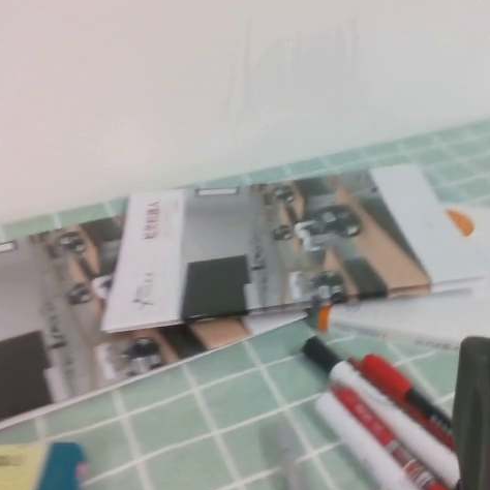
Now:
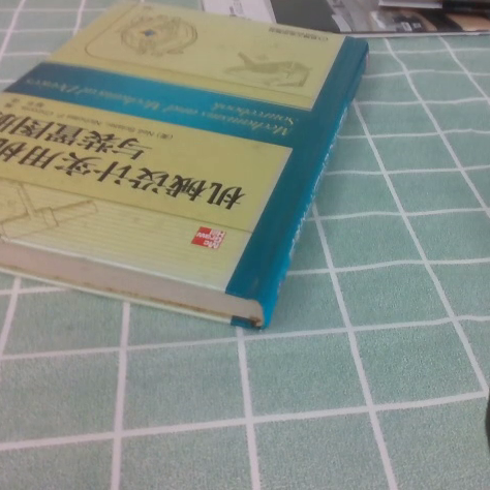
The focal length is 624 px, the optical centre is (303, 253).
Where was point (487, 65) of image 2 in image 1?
[239, 407]
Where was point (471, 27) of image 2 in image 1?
[219, 341]
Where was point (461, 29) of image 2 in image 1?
[208, 347]
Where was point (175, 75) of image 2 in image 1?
out of view
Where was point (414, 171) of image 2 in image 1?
out of view
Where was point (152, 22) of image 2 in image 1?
out of view
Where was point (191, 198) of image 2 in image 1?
out of view
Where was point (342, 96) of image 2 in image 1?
out of view
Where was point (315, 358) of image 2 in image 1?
out of view
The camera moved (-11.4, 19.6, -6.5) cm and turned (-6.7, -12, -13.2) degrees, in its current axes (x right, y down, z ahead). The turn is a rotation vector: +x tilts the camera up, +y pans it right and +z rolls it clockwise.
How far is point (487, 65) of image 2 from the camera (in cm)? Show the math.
In image 1: (239, 407)
Lens distortion: small
With the camera's turn undone = (239, 407) rotated by (6.7, 12, 13.2) degrees = (345, 328)
Parallax in y = 328 - 65 = 263 px
Pixels from centre = 328 - 253 = 75 px
Depth = (focal length * move down - pixels from centre * move ahead) / parallax = (624 * 19.6 - 75 * (-6.5)) / 263 = (12230.4 - (-487.5)) / 263 = 12717.9 / 263 = 48.4 cm
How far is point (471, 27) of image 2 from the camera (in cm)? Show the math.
In image 1: (219, 341)
Lens distortion: small
With the camera's turn undone = (219, 341) rotated by (6.7, 12, 13.2) degrees = (340, 261)
Parallax in y = 261 - 27 = 234 px
Pixels from centre = 261 - 253 = 8 px
Depth = (focal length * move down - pixels from centre * move ahead) / parallax = (624 * 19.6 - 8 * (-6.5)) / 234 = (12230.4 - (-52)) / 234 = 12282.4 / 234 = 52.5 cm
